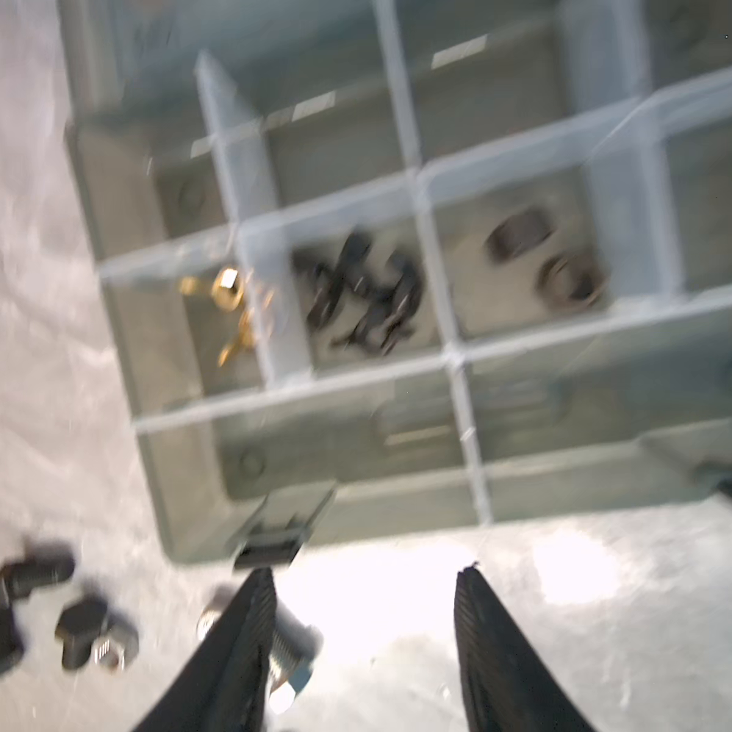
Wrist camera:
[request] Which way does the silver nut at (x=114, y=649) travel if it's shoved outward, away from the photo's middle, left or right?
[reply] Left
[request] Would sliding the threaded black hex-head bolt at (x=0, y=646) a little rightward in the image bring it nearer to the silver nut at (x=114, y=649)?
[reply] Yes
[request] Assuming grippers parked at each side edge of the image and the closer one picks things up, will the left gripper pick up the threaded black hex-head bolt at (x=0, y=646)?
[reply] Yes
